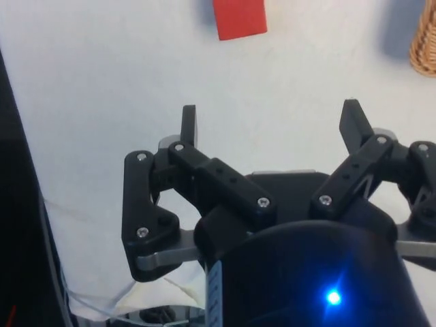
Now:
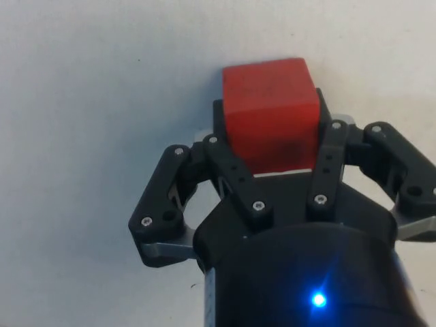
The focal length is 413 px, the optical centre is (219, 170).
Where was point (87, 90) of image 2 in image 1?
out of view
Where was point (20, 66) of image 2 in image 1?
out of view
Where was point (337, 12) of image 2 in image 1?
out of view
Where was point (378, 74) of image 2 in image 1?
out of view
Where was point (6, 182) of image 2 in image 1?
[77, 65]
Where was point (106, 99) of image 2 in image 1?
out of view
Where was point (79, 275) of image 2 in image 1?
[118, 148]
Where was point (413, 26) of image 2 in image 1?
out of view
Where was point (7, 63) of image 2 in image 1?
out of view
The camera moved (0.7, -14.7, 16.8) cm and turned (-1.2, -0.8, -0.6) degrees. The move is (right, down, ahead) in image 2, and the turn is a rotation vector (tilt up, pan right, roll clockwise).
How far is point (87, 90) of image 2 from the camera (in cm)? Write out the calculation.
In image 1: out of view, so can't triangulate
Depth by eye ≈ 27.1 cm
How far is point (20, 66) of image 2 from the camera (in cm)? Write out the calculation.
In image 1: out of view, so can't triangulate
Depth by eye ≈ 26.1 cm
